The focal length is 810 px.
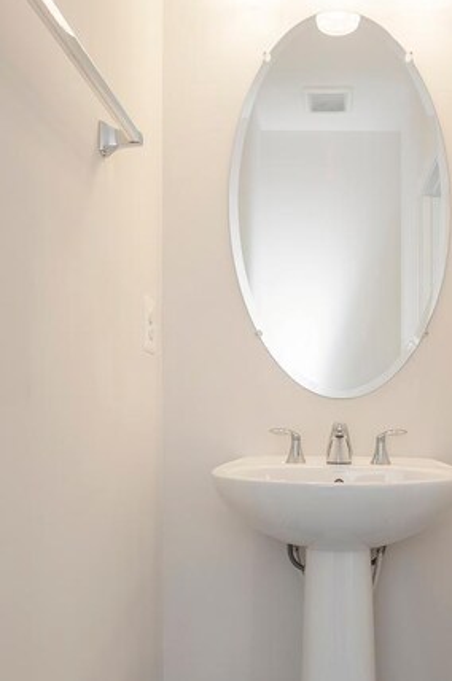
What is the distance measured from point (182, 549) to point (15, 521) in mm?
935

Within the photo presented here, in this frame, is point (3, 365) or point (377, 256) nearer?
point (3, 365)

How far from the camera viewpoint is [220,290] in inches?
77.6

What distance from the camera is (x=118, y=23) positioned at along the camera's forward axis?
1645mm

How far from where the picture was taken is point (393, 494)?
4.68ft

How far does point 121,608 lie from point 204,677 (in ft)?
1.54

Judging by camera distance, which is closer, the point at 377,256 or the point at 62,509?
the point at 62,509

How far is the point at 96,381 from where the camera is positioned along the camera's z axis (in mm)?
1402

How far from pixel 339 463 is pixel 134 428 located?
461 mm

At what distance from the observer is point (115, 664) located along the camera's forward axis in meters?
1.45

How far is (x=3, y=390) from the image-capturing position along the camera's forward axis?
1.01m

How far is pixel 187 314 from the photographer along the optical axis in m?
1.97

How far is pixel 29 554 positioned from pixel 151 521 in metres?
0.76

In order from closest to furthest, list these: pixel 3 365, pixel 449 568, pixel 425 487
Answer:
pixel 3 365 → pixel 425 487 → pixel 449 568

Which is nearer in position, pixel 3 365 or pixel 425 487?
pixel 3 365

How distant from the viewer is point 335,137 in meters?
2.00

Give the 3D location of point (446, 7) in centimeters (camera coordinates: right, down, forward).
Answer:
(52, -77, 198)

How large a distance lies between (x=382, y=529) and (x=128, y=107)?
0.96m

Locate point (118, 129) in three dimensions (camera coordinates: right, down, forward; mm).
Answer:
(-180, -356, 1498)

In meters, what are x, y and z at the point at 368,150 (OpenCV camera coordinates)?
(0.34, -0.44, 1.97)

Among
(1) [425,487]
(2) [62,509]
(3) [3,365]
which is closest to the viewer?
(3) [3,365]

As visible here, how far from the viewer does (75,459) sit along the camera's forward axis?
1272 mm

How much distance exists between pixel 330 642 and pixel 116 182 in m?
0.97
